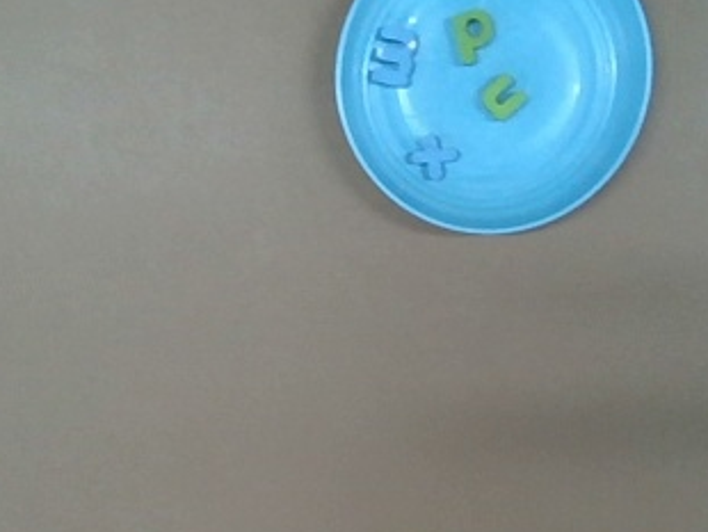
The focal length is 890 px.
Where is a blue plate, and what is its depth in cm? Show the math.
Location: (496, 46)
Edge pixels: (336, 71), (652, 71)
Size in the image = 652 - 336 = 316 px
Real size: about 20.1 cm
Depth = focal length * real size / size in the image = 890 * 20.1 / 316 = 56.6 cm
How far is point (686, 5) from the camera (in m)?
0.573
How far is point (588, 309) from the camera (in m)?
0.614
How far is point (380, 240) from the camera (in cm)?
61.4
